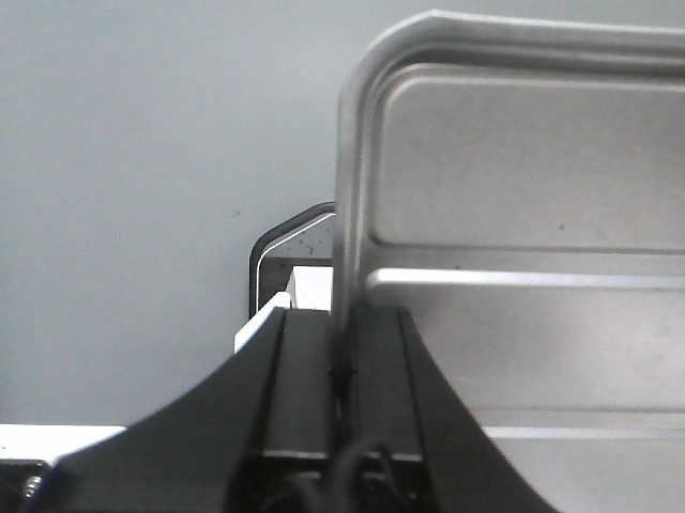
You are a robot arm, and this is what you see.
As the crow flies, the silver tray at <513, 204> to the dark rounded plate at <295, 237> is 902 millimeters.
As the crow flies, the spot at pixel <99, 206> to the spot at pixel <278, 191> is 326 millimeters.
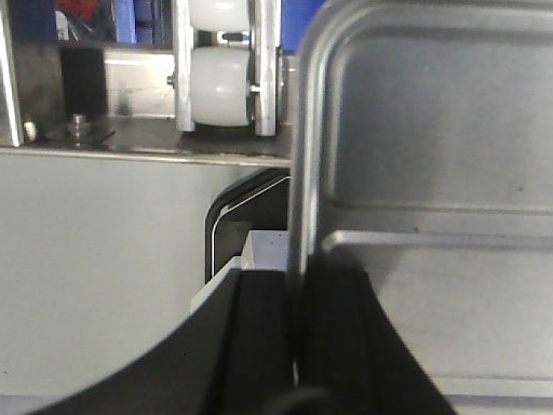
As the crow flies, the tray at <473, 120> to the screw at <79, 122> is 178 millimeters.
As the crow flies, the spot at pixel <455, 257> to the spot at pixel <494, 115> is 35 millimeters.
